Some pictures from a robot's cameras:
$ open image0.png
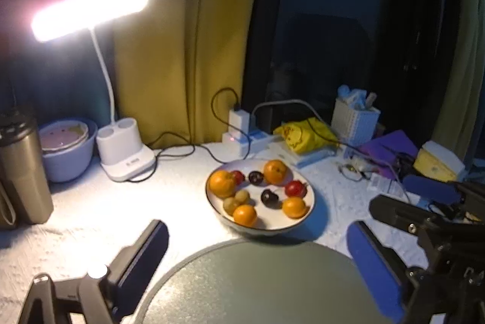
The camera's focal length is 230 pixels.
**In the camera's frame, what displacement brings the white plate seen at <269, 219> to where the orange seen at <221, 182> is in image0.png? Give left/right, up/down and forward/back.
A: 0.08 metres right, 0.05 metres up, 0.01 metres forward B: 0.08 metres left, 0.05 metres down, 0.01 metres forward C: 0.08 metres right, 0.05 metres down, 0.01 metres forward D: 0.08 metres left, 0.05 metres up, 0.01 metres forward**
D

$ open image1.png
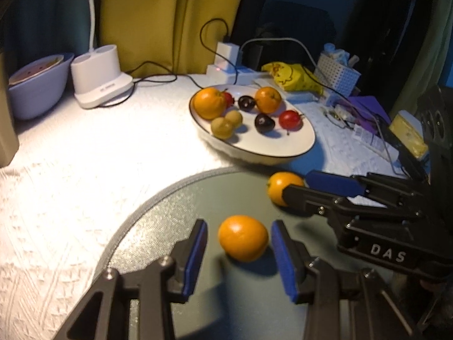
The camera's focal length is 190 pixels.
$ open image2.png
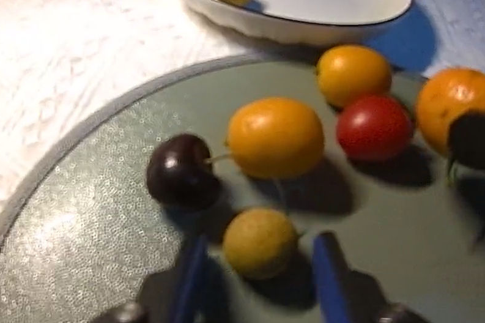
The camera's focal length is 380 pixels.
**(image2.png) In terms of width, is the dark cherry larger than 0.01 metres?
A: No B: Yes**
B

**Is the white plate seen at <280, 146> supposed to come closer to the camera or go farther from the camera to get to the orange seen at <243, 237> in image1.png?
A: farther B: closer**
B

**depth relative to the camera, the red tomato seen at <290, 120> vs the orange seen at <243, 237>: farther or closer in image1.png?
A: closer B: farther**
B

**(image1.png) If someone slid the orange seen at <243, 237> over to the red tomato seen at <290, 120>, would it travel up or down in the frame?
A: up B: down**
A

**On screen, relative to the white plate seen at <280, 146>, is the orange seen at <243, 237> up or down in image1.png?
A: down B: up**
A

